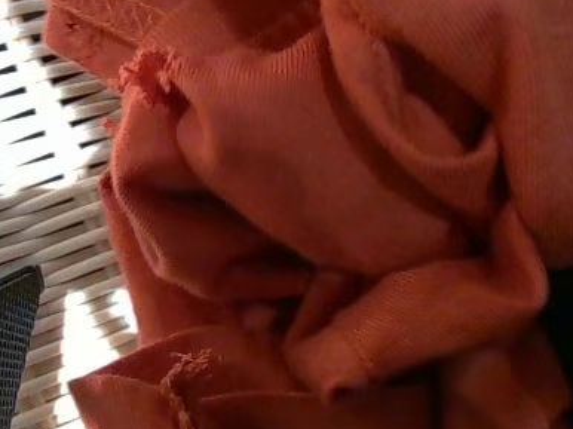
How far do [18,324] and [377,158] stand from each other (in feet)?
0.209

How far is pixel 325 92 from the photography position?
7.9cm

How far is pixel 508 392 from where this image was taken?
0.302 ft

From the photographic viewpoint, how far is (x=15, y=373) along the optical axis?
9.1cm

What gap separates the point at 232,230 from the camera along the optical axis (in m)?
0.097

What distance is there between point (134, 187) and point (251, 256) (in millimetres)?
23

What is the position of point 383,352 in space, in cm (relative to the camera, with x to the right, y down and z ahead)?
(1.4, 2.0, 8.3)

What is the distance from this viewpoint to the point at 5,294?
0.089 m

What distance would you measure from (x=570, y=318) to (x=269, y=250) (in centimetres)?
4.9

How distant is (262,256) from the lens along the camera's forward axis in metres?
0.099

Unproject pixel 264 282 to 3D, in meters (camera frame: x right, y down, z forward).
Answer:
(-0.004, 0.012, 0.099)

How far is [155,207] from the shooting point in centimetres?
9.3

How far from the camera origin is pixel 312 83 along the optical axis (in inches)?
3.12

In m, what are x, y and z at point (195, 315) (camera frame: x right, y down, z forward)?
(-0.017, 0.018, 0.104)

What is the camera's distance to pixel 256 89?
0.080m
